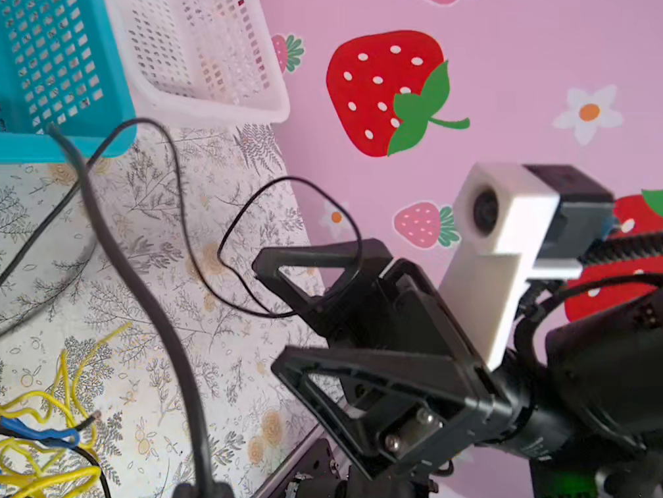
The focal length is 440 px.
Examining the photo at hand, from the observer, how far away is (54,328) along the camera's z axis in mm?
309

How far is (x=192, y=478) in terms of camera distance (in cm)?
39.8

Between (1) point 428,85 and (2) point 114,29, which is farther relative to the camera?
(1) point 428,85

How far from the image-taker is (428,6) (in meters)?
0.680

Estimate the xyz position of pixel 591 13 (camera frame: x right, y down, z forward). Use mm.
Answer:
(283, -253, 620)

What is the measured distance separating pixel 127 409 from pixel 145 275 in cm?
12.0

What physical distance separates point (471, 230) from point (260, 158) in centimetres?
48.1

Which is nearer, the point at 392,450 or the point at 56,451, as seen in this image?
the point at 392,450

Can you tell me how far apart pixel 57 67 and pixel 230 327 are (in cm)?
31.2

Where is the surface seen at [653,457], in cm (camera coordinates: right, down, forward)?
(15.2, 9.7, 27.4)

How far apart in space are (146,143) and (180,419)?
276mm

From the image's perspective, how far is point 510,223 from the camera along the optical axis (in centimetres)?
20.6

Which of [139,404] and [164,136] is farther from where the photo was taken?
[164,136]

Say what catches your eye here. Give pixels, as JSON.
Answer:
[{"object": "black cable", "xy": [137, 282]}]

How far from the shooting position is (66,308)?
0.323 m

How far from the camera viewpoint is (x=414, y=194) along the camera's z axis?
0.727 m

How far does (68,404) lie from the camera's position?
303 millimetres

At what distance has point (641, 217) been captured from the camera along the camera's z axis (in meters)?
0.636
